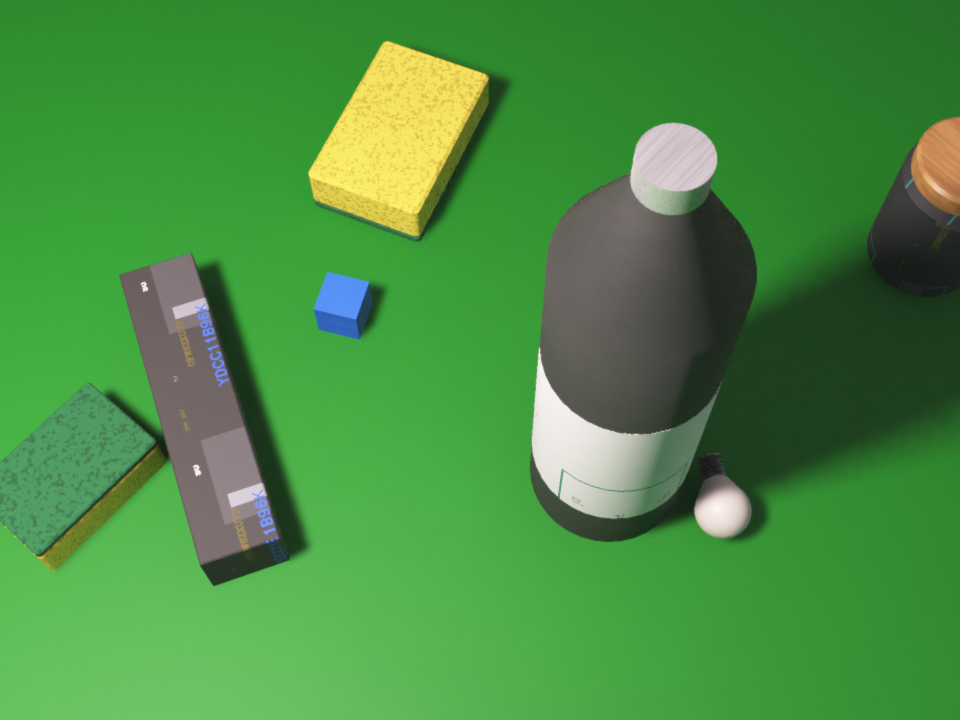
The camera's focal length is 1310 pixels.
<question>Tell me the distance between the camera and point column 479, row 123.
A: 259.0 cm B: 149.2 cm C: 86.0 cm</question>
<answer>C</answer>
<question>Estimate the camera's range to the bottle at column 636, row 337.
A: 52.5 cm B: 98.8 cm</question>
<answer>A</answer>
<question>What is the distance between the camera and the bulb at column 720, row 501?
A: 71.7 cm B: 248.5 cm C: 133.5 cm</question>
<answer>A</answer>
<question>If I'm looking through this camera, how far away is the cube at column 343, row 305?
A: 77.6 cm B: 19.5 cm C: 38.9 cm D: 9.8 cm</question>
<answer>A</answer>
